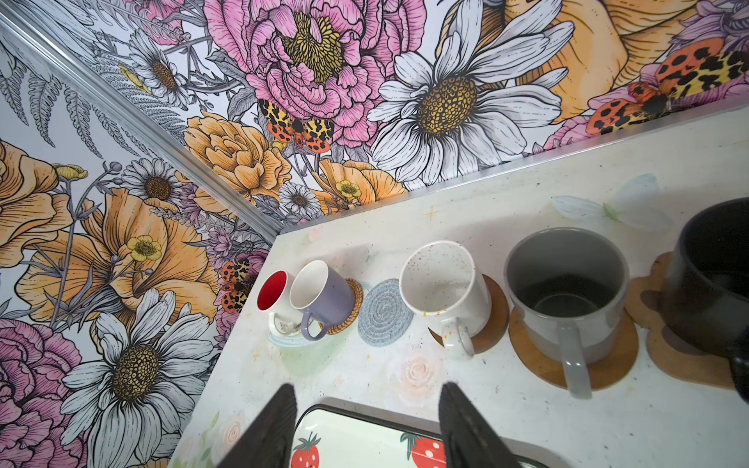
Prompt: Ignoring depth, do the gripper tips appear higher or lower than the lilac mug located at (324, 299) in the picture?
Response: lower

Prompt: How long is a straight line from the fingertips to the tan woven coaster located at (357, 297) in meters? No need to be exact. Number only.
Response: 0.40

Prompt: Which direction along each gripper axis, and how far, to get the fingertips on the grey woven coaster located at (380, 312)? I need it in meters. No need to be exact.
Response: right 0.03 / down 0.20 / forward 0.29

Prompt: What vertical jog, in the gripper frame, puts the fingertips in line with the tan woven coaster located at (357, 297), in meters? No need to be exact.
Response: down 0.21

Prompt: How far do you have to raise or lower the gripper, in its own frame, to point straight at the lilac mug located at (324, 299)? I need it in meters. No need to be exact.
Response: down 0.17

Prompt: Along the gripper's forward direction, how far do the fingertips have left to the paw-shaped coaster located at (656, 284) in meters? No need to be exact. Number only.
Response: 0.16

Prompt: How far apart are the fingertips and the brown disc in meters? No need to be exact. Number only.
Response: 0.28

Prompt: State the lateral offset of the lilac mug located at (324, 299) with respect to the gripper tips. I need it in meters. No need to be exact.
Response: left 0.06

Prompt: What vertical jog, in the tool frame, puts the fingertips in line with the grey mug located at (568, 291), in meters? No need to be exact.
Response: down 0.08

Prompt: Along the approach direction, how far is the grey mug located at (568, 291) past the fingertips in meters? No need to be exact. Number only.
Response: 0.17

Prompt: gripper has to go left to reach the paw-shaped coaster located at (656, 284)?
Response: no

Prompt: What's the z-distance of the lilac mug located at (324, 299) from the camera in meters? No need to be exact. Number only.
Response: 0.42

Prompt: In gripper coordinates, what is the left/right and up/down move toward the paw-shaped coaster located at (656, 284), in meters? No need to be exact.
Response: right 0.30 / down 0.06

